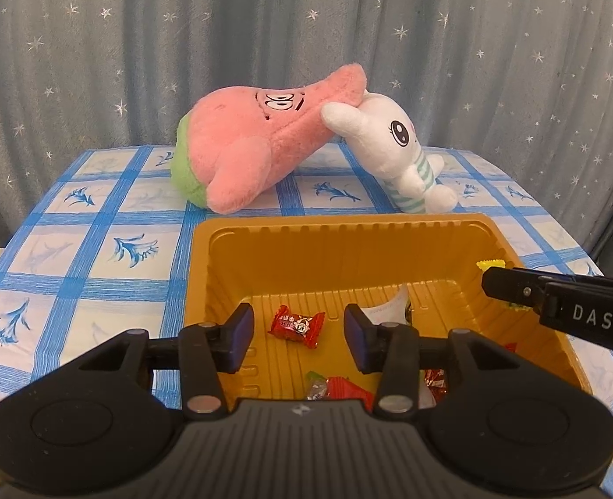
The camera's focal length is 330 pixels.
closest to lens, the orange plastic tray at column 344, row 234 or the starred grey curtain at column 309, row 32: the orange plastic tray
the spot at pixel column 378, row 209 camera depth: 40cm
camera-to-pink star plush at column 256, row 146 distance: 30cm
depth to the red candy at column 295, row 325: 24cm
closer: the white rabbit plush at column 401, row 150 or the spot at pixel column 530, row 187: the white rabbit plush at column 401, row 150
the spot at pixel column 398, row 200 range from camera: 38cm
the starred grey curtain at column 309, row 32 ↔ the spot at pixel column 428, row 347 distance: 48cm
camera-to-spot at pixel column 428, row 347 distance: 9cm
